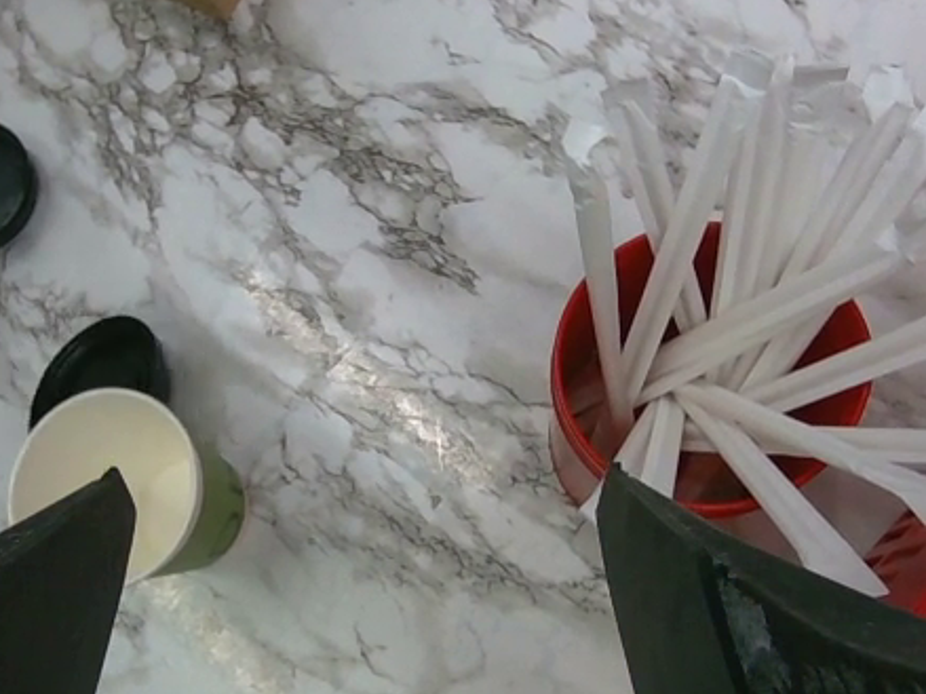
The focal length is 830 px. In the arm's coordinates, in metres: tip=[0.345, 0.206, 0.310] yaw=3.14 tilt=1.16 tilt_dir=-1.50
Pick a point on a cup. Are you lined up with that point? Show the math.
Cup: pixel (186, 490)
Spot straight below the gripper: (471, 583)
Gap right in the image: about -0.113 m
Gap up in the image: about 0.035 m
Image right, in the arm's axes = (cos(yaw), sin(yaw)) = (cos(3.14), sin(3.14)) = (-1.000, 0.002)
Image up, in the arm's axes = (-sin(yaw), cos(yaw)) = (-0.002, -1.000)
Move = gap right * image right + gap up * image up = -0.113 * (-1.000, 0.002) + 0.035 * (-0.002, -1.000) = (0.113, -0.035) m
Target = tip + move = (0.345, 0.206) + (0.113, -0.035) = (0.458, 0.171) m
Distance to move = sqrt(0.113^2 + (-0.035)^2) = 0.118 m
Lined up (within 0.02 m)? 0.118 >= 0.02, so no
